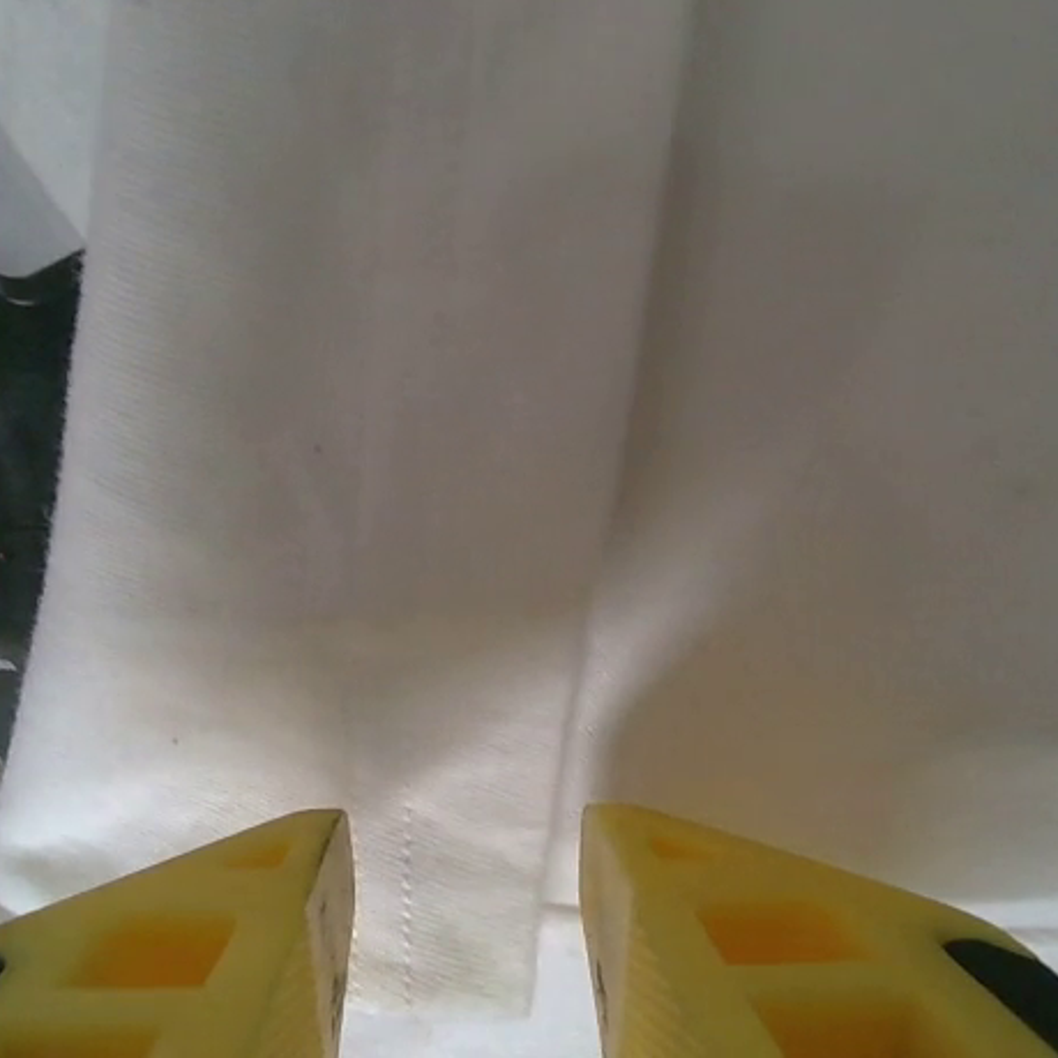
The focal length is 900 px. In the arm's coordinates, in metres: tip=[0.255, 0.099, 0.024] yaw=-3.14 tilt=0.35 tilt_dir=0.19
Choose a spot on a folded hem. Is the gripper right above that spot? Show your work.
Folded hem: pixel (436, 872)
Spot straight below the gripper: (498, 771)
Gap right in the image ≈ -0.006 m
Gap up in the image ≈ -0.015 m
Image right, in the arm's axes = (cos(yaw), sin(yaw)) = (cos(-3.14), sin(-3.14)) = (-1.000, -0.002)
Image up, in the arm's axes = (-sin(yaw), cos(yaw)) = (0.002, -1.000)
Move = gap right * image right + gap up * image up = -0.006 * (-1.000, -0.002) + (-0.015) * (0.002, -1.000) = (0.006, 0.015) m
New position = tip + move = (0.255, 0.099) + (0.006, 0.015) = (0.261, 0.114) m
Length of the move = sqrt(0.006^2 + 0.015^2) = 0.016 m
Lined up (within 0.02 m)? 0.016 < 0.02, so yes
